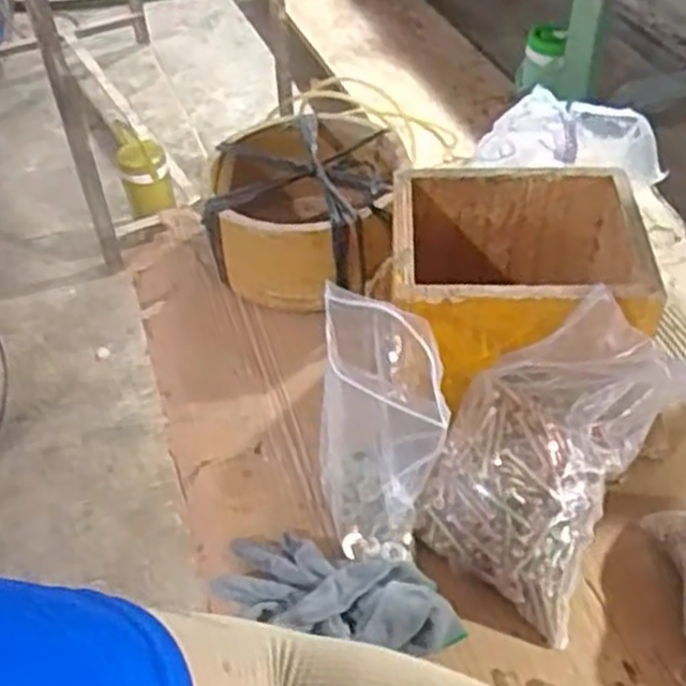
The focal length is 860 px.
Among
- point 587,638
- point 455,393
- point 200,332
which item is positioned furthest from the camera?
point 200,332

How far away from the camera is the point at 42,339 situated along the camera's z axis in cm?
215.0

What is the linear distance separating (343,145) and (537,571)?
0.56 metres

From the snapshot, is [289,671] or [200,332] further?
[200,332]

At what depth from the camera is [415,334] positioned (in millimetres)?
595

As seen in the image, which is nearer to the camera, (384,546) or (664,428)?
(384,546)

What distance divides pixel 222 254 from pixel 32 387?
1236 mm

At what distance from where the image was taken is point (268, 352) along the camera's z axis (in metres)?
0.90

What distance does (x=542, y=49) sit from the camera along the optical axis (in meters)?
2.74

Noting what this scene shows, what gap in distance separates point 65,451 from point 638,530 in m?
1.48

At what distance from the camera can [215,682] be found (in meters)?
0.29

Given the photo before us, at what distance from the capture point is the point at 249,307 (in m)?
0.94

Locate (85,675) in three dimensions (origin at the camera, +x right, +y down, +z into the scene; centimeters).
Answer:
(-7.6, 9.8, 24.6)

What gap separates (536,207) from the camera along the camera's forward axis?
2.658 ft

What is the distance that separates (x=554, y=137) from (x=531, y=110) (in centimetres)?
7.5

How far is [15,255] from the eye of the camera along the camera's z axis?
2452 mm

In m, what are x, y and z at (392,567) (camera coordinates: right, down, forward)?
(0.038, 0.172, 0.642)

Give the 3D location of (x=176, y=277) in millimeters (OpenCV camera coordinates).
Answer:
(-187, -72, 969)

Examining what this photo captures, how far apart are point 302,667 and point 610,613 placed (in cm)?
41.2

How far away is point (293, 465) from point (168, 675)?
50.2cm

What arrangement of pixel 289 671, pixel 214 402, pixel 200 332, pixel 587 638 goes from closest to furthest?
pixel 289 671 → pixel 587 638 → pixel 214 402 → pixel 200 332

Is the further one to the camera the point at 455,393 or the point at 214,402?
the point at 214,402

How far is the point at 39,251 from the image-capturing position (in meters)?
2.43
